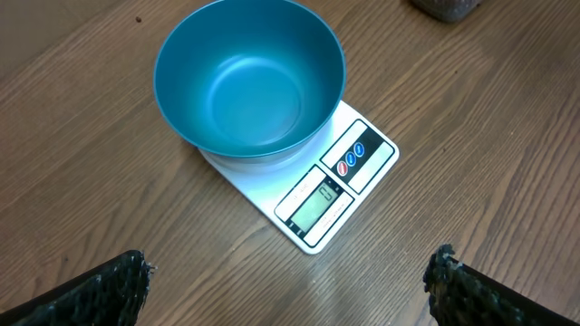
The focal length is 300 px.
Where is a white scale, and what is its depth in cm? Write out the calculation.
Pixel: (309, 185)
Endpoints: (256, 206), (348, 105)
Size in pixels = √((348 - 256)² + (206 - 105)²) = 137 px
Real size ≈ 15.2 cm
Distance from the camera = focal length · real size / size in pixels = 300 · 15.2 / 137 = 33.3 cm
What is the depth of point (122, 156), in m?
0.34
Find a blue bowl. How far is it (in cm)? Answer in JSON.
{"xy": [250, 76], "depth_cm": 32.4}
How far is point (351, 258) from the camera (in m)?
0.30
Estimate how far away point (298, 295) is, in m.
0.29
